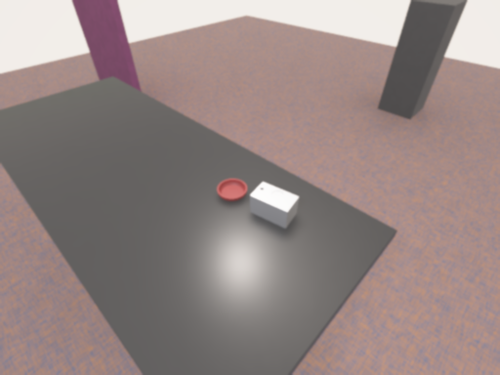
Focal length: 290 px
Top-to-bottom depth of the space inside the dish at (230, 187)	15 millimeters
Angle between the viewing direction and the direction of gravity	48°
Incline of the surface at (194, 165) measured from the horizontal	0°
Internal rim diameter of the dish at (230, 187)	75 millimeters
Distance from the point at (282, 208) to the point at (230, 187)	200 millimeters
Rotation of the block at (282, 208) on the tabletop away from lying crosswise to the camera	33°
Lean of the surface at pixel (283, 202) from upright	88°
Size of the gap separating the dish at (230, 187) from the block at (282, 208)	41 millimeters
